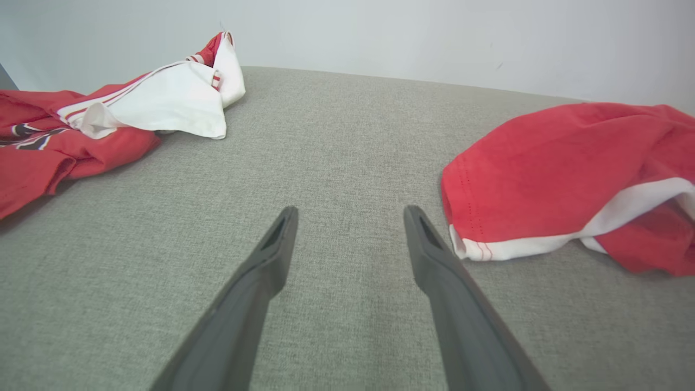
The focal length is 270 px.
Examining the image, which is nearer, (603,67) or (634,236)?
(634,236)

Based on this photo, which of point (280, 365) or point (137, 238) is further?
point (137, 238)

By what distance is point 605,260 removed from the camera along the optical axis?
17.6cm

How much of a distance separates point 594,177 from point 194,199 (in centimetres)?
27.9

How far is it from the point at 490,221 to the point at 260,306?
0.154 metres

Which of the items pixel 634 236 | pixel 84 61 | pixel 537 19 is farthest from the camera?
pixel 84 61

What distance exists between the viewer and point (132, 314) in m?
0.146

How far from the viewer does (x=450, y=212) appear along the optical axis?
19.0 centimetres

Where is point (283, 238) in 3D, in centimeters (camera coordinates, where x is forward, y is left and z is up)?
(9.3, 2.3, -1.0)

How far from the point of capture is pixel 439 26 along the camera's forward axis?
1.693ft

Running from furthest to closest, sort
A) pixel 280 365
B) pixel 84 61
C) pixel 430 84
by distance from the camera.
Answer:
pixel 84 61 → pixel 430 84 → pixel 280 365

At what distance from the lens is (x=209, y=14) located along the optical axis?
541 millimetres

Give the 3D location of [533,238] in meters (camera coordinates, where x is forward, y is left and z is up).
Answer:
(0.164, -0.117, -0.018)

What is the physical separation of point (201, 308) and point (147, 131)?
0.172 metres

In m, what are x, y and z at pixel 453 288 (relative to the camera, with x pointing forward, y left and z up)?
(0.072, -0.029, -0.022)

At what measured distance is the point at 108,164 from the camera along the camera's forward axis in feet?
0.675

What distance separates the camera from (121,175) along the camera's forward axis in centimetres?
21.5

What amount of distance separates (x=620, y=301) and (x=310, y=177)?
0.227 metres

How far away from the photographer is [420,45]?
0.542 metres

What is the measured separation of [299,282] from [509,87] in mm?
645

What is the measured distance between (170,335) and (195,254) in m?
0.049

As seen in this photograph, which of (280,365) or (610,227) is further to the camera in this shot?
(610,227)

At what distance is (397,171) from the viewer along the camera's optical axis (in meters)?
0.222
